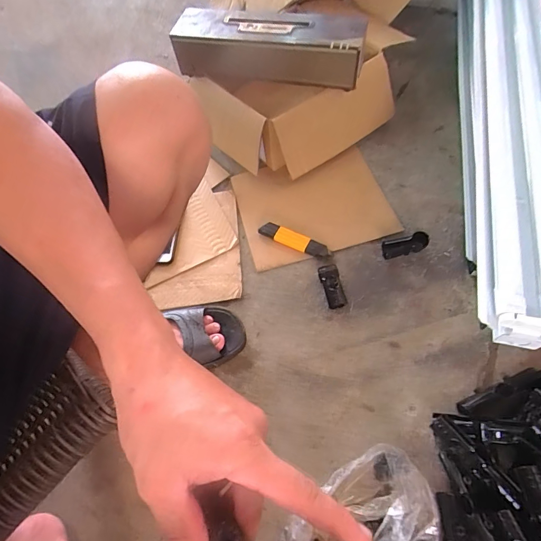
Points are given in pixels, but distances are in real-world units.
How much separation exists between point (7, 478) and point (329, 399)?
0.425 metres

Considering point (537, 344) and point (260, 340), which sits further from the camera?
point (260, 340)

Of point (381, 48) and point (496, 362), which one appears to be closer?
point (496, 362)

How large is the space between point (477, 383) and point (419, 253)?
249mm

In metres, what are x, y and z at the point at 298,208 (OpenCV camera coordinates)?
(0.058, -0.128, 0.750)

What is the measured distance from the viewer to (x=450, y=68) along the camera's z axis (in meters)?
0.991

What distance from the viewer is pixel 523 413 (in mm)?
536

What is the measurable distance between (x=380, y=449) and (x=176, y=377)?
42.0 centimetres

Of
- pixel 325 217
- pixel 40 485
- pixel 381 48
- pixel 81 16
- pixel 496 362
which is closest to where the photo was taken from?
pixel 40 485

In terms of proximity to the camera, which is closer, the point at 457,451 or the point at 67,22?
the point at 457,451

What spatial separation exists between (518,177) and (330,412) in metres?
0.459

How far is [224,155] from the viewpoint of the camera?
0.822 metres

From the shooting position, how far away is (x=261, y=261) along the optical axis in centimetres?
71.0

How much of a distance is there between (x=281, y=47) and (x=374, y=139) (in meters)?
0.303

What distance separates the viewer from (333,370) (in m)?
0.607

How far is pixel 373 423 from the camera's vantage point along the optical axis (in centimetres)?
56.5

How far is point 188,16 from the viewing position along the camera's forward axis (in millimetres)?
789

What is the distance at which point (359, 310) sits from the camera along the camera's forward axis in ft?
2.143

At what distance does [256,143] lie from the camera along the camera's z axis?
72.9 centimetres

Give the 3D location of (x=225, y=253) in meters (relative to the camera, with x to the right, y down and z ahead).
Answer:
(-0.089, -0.034, 0.719)

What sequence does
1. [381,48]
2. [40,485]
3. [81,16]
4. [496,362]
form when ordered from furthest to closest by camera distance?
[81,16] → [381,48] → [496,362] → [40,485]

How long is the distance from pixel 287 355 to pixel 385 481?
0.766 feet

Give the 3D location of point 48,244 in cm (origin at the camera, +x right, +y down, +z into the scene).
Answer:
(-15.1, -1.7, 24.5)
